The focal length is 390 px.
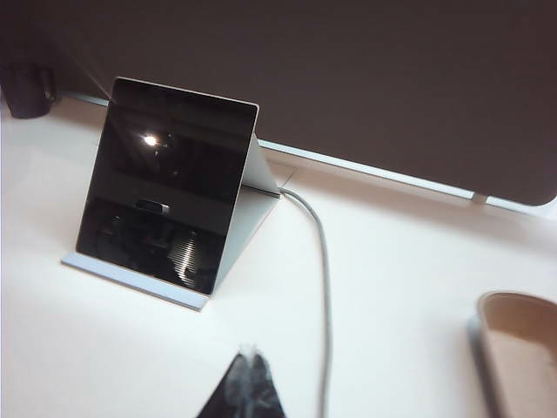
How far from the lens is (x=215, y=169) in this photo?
46.7 cm

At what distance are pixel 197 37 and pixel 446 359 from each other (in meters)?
0.62

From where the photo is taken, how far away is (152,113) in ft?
1.60

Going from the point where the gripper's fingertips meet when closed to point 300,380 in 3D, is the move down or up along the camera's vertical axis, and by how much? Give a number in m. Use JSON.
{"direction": "down", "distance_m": 0.132}

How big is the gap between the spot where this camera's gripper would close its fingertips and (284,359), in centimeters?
33.2

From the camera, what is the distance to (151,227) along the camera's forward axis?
1.605 feet

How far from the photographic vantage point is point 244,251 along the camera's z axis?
1.757 ft

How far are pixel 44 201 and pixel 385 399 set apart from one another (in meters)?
0.55

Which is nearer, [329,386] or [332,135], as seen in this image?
[329,386]

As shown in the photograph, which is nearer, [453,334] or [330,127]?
[453,334]

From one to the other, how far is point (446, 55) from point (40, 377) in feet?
2.02

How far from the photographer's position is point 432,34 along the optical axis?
0.55 m

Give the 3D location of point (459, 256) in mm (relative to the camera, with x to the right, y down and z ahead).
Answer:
(245, 68, 553)

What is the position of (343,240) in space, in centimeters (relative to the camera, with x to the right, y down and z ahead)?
(8.6, 4.7, 56.6)

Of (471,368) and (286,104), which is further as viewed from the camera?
(286,104)

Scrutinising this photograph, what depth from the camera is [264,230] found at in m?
0.57

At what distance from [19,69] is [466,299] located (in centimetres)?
88.5

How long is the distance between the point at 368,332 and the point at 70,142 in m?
0.66

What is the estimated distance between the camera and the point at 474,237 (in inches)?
23.24

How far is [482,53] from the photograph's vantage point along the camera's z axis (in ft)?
1.75

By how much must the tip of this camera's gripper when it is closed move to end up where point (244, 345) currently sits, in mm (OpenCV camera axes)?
(-32, 107, 320)

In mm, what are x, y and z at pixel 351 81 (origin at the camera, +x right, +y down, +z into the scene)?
(108, -201, 630)

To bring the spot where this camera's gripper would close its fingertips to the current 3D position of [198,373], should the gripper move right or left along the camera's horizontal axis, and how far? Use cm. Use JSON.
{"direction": "left", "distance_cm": 7.4}

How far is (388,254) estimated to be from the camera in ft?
1.79

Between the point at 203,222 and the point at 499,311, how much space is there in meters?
0.35
